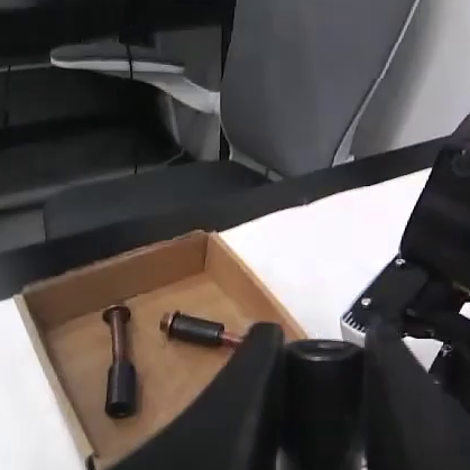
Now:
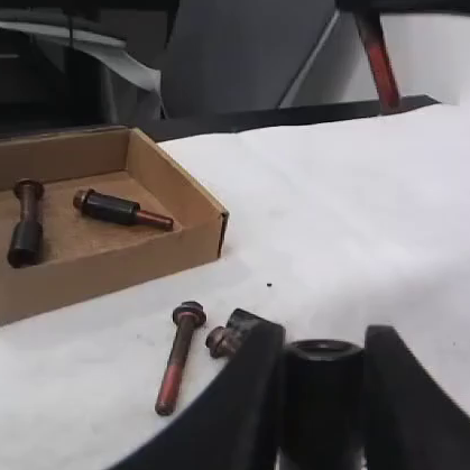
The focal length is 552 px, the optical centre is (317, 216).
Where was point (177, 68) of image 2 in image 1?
[235, 92]
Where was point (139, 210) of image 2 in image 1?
[224, 331]
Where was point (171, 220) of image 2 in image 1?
hidden
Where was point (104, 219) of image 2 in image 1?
[190, 342]
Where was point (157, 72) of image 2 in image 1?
[216, 94]
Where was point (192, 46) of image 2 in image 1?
[249, 71]
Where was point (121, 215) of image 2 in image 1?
[207, 339]
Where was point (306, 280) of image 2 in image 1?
hidden
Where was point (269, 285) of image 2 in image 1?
hidden
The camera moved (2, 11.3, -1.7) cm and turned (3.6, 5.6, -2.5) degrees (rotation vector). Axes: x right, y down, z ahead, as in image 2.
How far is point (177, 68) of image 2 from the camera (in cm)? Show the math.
In image 1: (235, 92)
Lens distortion: small
Corrected for the turn = (235, 92) rotated by (-3.6, -5.6, 2.5) degrees = (185, 121)
Disparity in y = 121 − 68 = 53 px
Pixels from centre = 121 − 216 = -95 px
Depth = (focal length × move down − pixels from centre × move ahead) ÷ disparity = (552 × 11.3 − (-95) × (-1.7)) ÷ 53 = (6237.6 − 161.5) ÷ 53 = 6076.1 ÷ 53 = 114.6 cm
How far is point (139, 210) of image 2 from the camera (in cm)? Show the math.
In image 1: (224, 331)
Lens distortion: small
Corrected for the turn = (224, 331) rotated by (-3.6, -5.6, 2.5) degrees = (160, 365)
Disparity in y = 365 − 210 = 155 px
Pixels from centre = 365 − 216 = 149 px
Depth = (focal length × move down − pixels from centre × move ahead) ÷ disparity = (552 × 11.3 − 149 × (-1.7)) ÷ 155 = (6237.6 − (-253.3)) ÷ 155 = 6490.9 ÷ 155 = 41.9 cm
